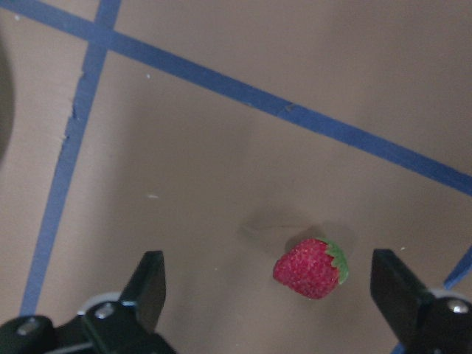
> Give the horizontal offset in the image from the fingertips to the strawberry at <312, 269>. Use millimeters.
Right 25 mm.
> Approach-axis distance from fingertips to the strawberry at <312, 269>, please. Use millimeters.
Approx. 22 mm.
